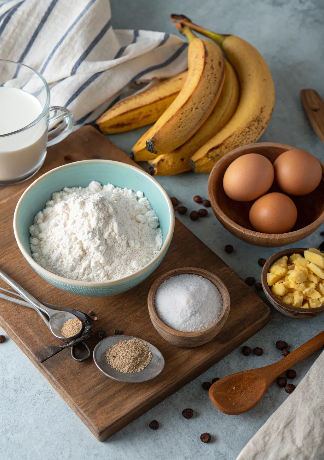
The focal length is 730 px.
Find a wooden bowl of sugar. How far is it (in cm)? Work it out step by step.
Pixel: (177, 304)
Opposite edges: (149, 313), (229, 300)
Apparent size = √((229 - 149)² + (313 - 300)²) = 81 px
True size ≈ 8.1 cm
Distance from the camera = focal length × true size / apparent size = 730 × 8.1 / 81 = 73.0 cm
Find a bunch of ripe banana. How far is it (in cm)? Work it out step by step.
Pixel: (199, 106)
Opposite edges: (131, 154), (264, 60)
Apparent size = √((264 - 131)² + (154 - 60)²) = 163 px
True size ≈ 19.7 cm
Distance from the camera = focal length × true size / apparent size = 730 × 19.7 / 163 = 88.2 cm
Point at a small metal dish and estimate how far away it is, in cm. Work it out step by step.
Pixel: (123, 375)
Opposite edges: (93, 353), (162, 370)
Apparent size = √((162 - 93)² + (370 - 353)²) = 71 px
True size ≈ 6.9 cm
Distance from the camera = focal length × true size / apparent size = 730 × 6.9 / 71 = 70.9 cm
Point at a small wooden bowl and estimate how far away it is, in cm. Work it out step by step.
Pixel: (189, 336)
Opposite edges: (175, 345), (205, 270)
Apparent size = √((205 - 175)² + (345 - 270)²) = 81 px
True size ≈ 7.9 cm
Distance from the camera = focal length × true size / apparent size = 730 × 7.9 / 81 = 71.2 cm
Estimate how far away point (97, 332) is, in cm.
74.9
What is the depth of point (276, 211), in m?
0.778
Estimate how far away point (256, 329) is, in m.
0.774
